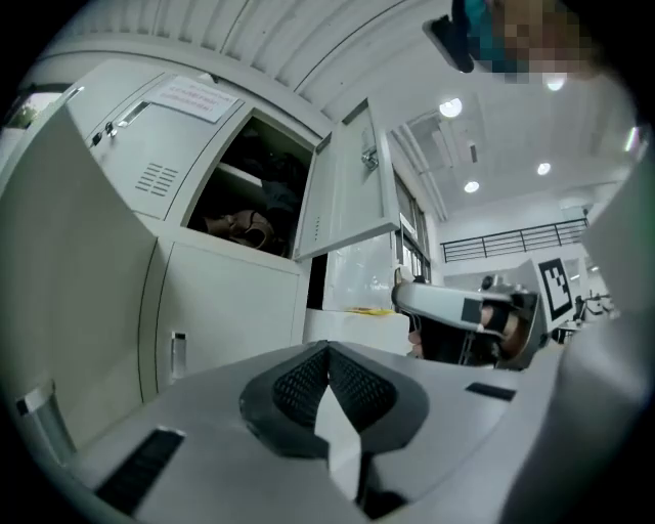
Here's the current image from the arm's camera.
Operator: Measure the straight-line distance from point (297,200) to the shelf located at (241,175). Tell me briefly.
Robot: roughly 16.5 cm
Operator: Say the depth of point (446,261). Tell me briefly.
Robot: Somewhere near 503.4 cm.
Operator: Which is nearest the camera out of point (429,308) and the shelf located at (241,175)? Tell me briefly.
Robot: Going with point (429,308).
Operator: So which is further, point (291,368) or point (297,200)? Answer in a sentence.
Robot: Point (297,200) lies farther out.
